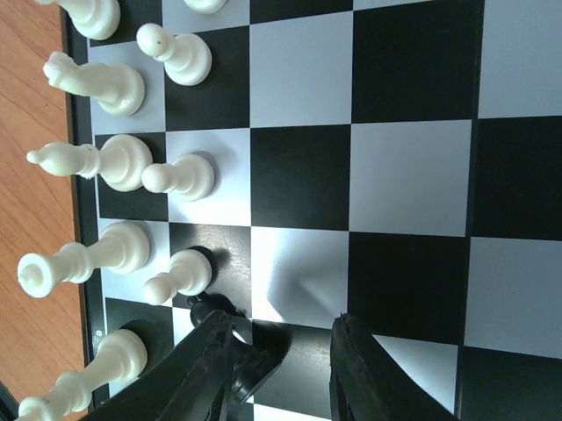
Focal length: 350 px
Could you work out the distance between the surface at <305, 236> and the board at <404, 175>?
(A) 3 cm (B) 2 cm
A
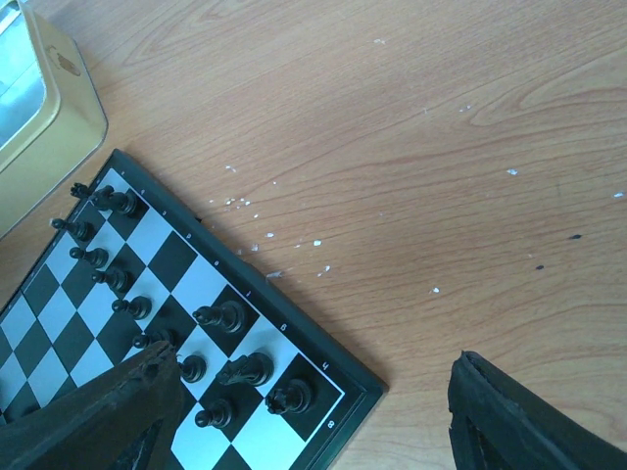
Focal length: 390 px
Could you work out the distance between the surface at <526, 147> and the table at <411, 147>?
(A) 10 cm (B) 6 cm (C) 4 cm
B
